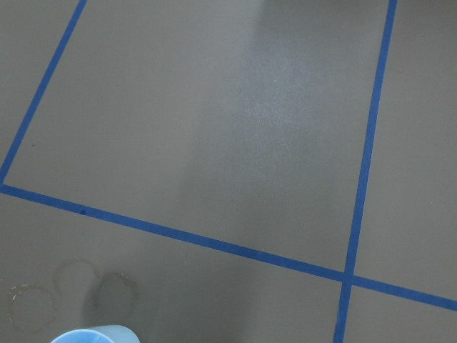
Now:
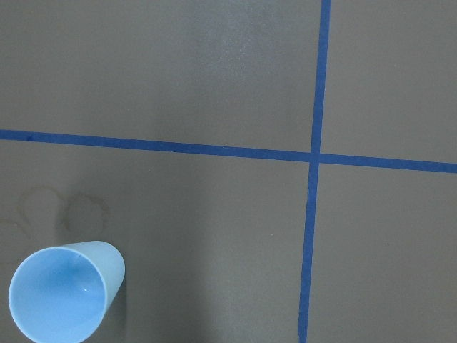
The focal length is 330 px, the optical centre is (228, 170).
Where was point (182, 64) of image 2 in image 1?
[234, 169]
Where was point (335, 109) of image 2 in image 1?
[371, 234]
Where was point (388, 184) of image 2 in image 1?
[420, 320]
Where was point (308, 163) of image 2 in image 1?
[340, 283]
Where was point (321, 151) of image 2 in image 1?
[355, 273]
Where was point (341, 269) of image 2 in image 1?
out of view
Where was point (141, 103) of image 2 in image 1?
[191, 198]
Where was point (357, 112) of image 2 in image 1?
[393, 240]
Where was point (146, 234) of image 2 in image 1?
[169, 327]
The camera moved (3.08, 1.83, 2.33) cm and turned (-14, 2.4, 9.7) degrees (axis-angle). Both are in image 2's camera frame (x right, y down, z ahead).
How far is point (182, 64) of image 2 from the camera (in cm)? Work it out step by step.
Match in image 1: (234, 169)
Lens distortion: small
With the camera's turn undone = (234, 169) rotated by (14, -2.4, -9.7) degrees = (213, 87)
Disparity in x = 213 - 182 = 31 px
Pixels from centre = 213 - 228 = -15 px
Depth = (focal length * move right - pixels from centre * move ahead) / disparity = (330 * 3.08 - (-15) * 2.33) / 31 = (1016.4 - (-34.95)) / 31 = 1051.35 / 31 = 33.9 cm
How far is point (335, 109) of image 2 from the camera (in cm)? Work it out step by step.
Match in image 1: (371, 234)
Lens distortion: small
With the camera's turn undone = (371, 234) rotated by (14, -2.4, -9.7) degrees = (356, 129)
Disparity in x = 356 - 335 = 21 px
Pixels from centre = 356 - 228 = 128 px
Depth = (focal length * move right - pixels from centre * move ahead) / disparity = (330 * 3.08 - 128 * 2.33) / 21 = (1016.4 - 298.24) / 21 = 718.16 / 21 = 34.2 cm
